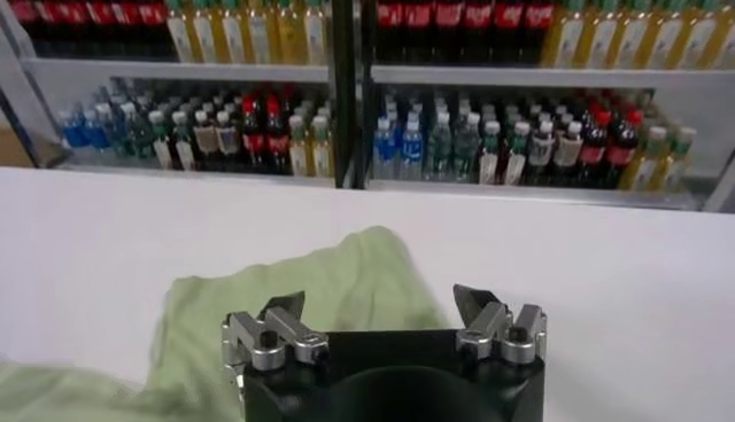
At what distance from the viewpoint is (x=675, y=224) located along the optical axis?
1.033ft

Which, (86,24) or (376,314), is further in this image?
(86,24)

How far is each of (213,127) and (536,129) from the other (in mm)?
909

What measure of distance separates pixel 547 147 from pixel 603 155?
16.1 cm

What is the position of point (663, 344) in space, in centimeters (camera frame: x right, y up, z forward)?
(17.1, -7.6, 22.2)

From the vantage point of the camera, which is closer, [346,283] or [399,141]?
[346,283]

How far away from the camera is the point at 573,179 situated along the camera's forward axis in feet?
3.483

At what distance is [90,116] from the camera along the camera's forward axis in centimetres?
113.3

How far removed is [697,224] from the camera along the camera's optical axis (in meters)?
0.315

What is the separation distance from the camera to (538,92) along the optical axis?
115.8cm

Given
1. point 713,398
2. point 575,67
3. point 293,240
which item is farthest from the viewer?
point 575,67

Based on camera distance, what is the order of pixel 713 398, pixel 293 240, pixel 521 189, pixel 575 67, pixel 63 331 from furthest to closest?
pixel 521 189, pixel 575 67, pixel 293 240, pixel 63 331, pixel 713 398

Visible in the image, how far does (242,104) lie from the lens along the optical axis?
3.570ft

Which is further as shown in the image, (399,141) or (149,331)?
(399,141)

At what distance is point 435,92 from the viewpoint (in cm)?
116.3

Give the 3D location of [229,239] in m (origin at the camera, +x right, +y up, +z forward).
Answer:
(-0.114, -0.019, 0.303)

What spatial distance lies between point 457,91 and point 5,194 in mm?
1076

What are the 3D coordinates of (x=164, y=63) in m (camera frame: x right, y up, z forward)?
(-0.544, 0.399, 0.993)

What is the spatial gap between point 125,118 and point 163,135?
0.369 ft

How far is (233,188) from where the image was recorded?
0.363m

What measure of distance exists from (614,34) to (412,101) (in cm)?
52.8

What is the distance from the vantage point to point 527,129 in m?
1.005

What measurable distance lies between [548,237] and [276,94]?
3.365 ft
